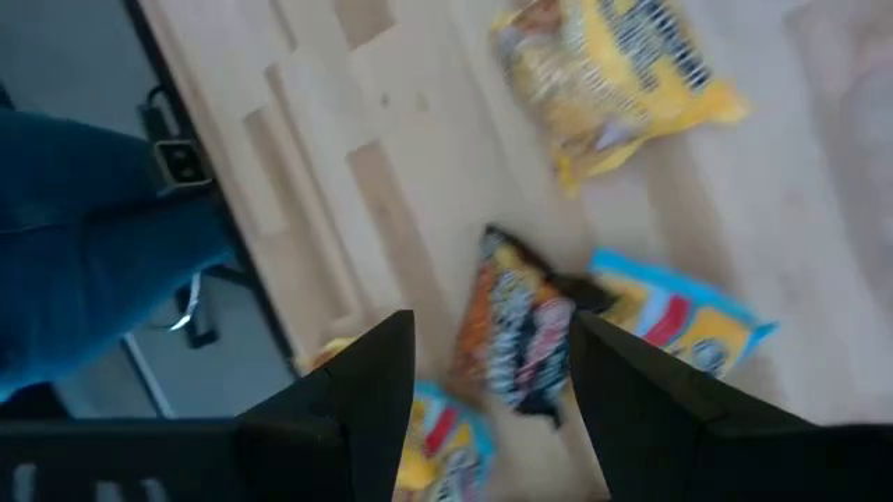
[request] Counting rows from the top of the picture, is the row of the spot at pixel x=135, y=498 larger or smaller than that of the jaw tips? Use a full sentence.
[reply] The row number is larger for the spot at pixel x=135, y=498.
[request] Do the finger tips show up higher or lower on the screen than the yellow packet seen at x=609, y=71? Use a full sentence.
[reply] The finger tips are lower in the picture.
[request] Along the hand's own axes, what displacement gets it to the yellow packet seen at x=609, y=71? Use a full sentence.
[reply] To land the fingertips on the yellow packet seen at x=609, y=71, translate the gripper 9.1 centimetres to the right, 6.5 centimetres up and 21.9 centimetres forward.
